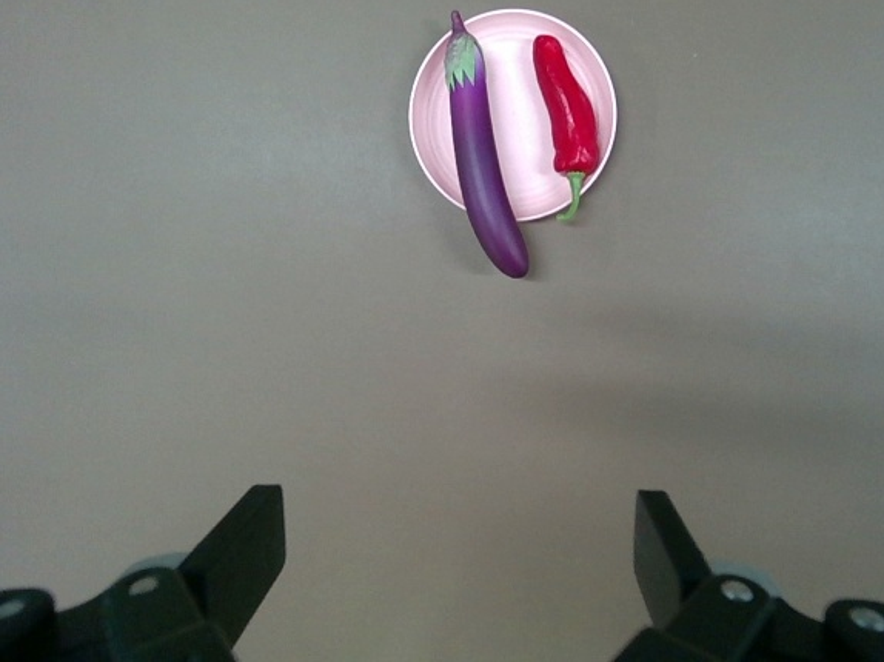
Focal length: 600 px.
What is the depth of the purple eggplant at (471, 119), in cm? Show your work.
Physical size ≈ 23.0 cm
Edge pixels: (451, 30), (505, 272)
Apparent size = √((505 - 451)² + (272 - 30)²) = 248 px
Distance from the camera = focal length × physical size / apparent size = 600 × 23.0 / 248 = 55.6 cm
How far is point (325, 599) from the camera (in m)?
0.65
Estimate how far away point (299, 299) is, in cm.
61.9
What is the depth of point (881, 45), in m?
0.57
